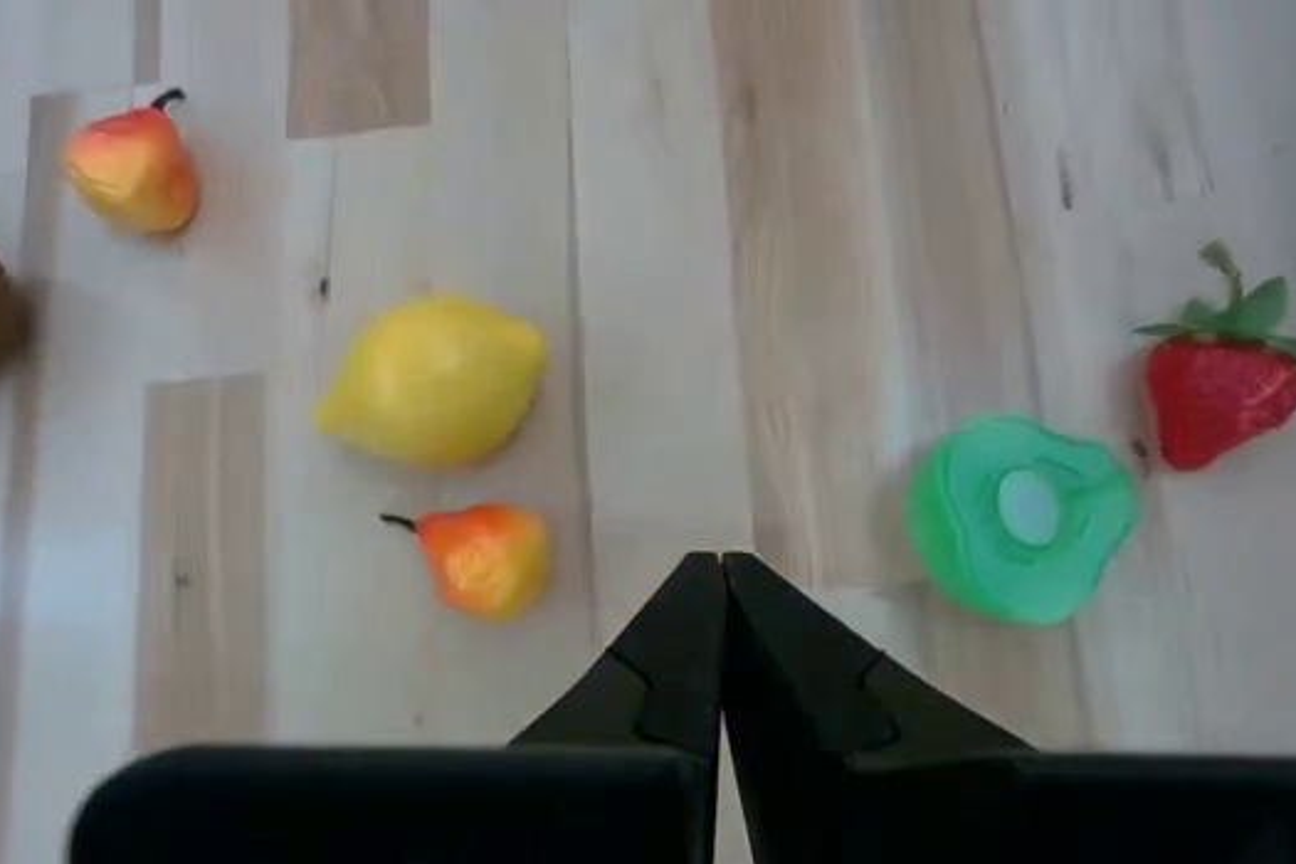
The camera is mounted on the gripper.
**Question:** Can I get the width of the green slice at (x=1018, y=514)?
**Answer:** Something like 5.2 cm.

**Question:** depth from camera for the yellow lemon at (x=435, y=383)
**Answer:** About 19.4 cm.

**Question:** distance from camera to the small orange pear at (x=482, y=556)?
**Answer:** Looks like 19.3 cm.

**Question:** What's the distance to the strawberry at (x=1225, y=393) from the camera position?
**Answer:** About 18.4 cm from the camera.

